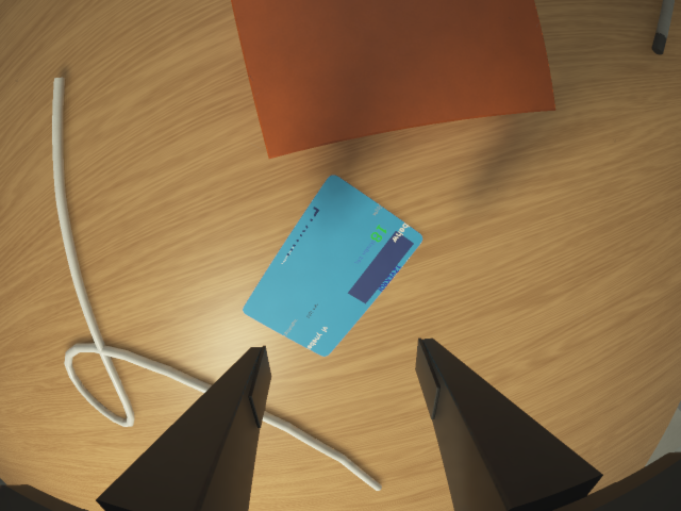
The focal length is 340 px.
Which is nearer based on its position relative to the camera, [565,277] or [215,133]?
[215,133]

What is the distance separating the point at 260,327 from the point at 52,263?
14.4cm

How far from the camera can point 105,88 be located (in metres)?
0.125

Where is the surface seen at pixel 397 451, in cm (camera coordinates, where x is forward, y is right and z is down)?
(22.1, 4.3, 14.7)

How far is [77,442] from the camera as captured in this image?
0.758 feet

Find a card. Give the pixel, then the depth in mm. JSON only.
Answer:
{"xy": [331, 267], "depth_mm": 162}

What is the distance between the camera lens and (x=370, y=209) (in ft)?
0.498

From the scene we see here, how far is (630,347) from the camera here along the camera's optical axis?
0.197 metres

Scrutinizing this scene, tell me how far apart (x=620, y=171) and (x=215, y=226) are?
227 millimetres

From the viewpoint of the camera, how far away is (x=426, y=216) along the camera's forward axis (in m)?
0.155

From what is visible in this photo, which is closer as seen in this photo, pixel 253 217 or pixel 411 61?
pixel 411 61

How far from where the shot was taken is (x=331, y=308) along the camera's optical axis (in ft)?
0.560

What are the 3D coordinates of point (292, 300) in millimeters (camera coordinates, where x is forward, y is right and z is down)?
(169, -25, 23)

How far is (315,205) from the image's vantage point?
0.151m

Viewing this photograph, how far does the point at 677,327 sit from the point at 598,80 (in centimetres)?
24.6

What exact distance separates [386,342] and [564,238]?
11.7cm

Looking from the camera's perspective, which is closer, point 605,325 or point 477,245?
point 477,245

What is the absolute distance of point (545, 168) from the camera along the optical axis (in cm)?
14.6

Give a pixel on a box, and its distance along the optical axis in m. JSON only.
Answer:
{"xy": [387, 65], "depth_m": 0.102}
